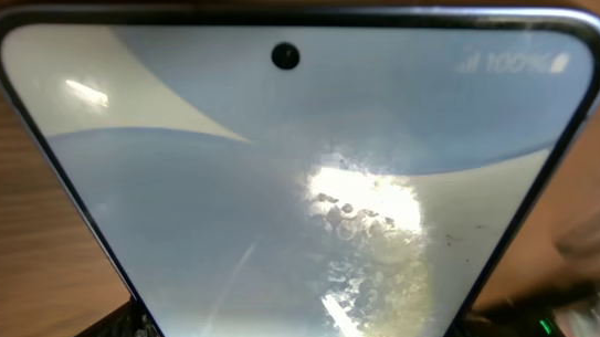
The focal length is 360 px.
Q: how far are the fingertips from the phone, in cm? Digits only. -> 5.4
